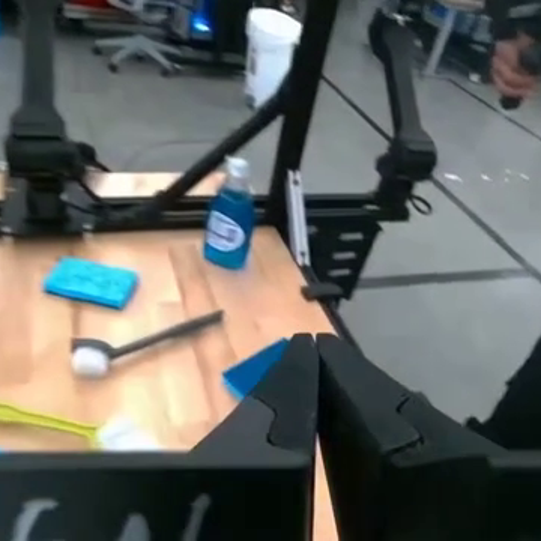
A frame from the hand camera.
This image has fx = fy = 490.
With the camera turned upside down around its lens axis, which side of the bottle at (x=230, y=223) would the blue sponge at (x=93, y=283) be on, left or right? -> right
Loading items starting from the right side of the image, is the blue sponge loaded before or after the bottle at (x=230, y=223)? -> after
